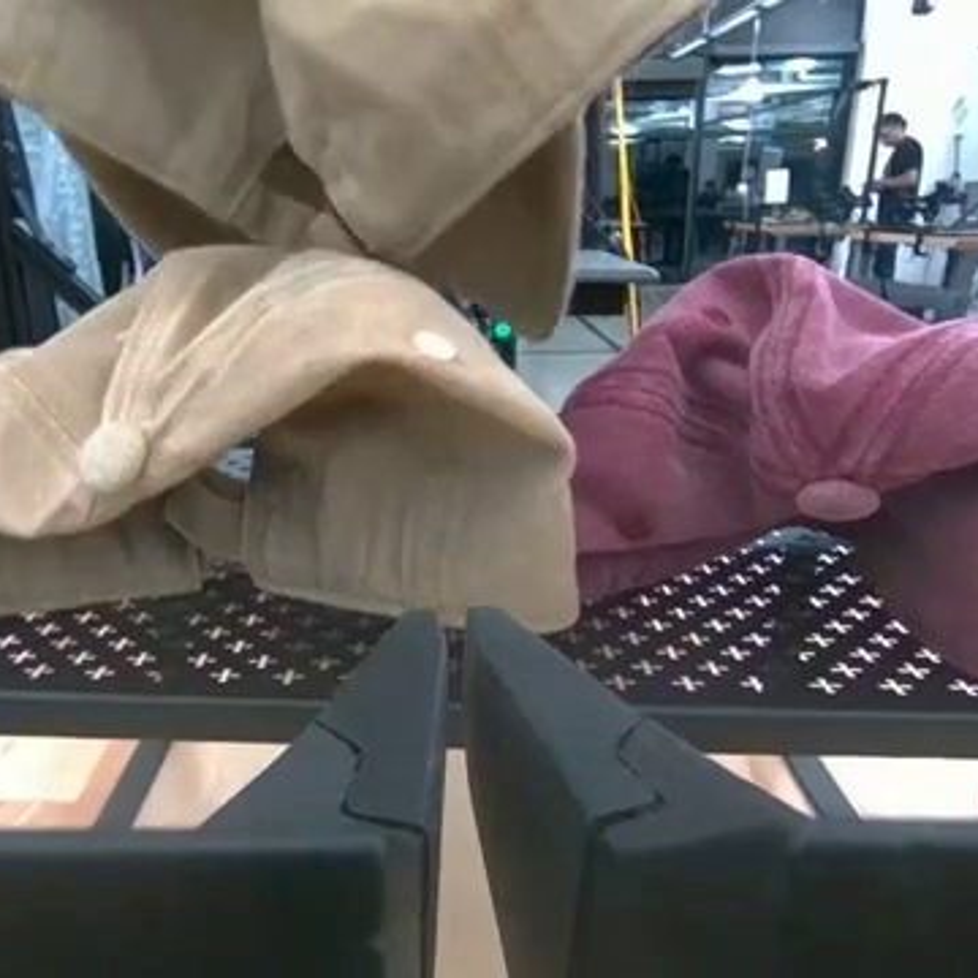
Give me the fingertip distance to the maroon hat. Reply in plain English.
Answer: Close to 16.6 cm.
